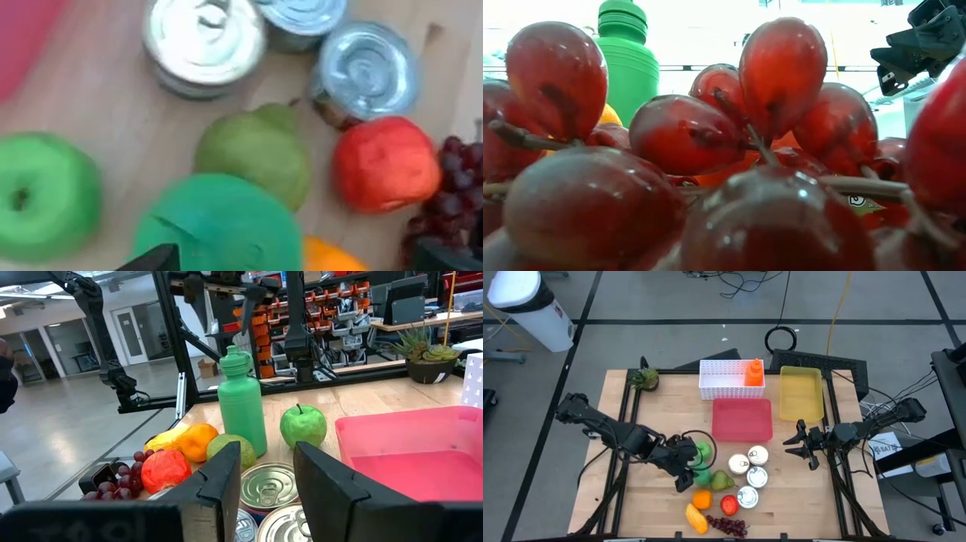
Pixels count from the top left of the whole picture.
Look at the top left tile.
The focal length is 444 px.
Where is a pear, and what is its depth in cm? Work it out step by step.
Position in the image: (255, 160)
Endpoints: (211, 125), (309, 164)
Span in pixels = sqrt((309 - 211)^2 + (164 - 125)^2) = 105 px
Actual span ≈ 6.8 cm
Depth = focal length * actual span / span in pixels = 444 * 6.8 / 105 = 28.8 cm
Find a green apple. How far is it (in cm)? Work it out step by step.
Position in the image: (29, 196)
Endpoints: (29, 132), (29, 261)
Span in pixels = 261 - 132 = 129 px
Actual span ≈ 7.0 cm
Depth = focal length * actual span / span in pixels = 444 * 7.0 / 129 = 24.1 cm
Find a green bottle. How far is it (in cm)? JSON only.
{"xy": [226, 254], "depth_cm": 16.9}
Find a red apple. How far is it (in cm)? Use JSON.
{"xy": [385, 164], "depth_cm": 29.3}
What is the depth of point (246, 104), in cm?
34.6
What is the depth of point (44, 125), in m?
0.305
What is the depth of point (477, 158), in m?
0.340
